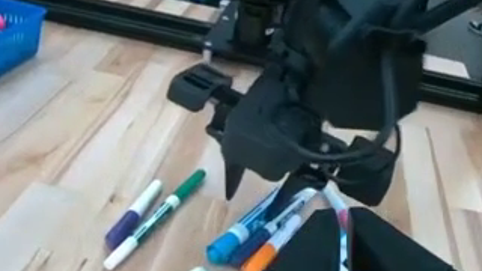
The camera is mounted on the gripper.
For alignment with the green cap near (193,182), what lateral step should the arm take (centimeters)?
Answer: 11.3 to the left
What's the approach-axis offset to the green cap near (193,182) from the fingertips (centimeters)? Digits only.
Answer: 32.3
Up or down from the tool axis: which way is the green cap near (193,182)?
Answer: down
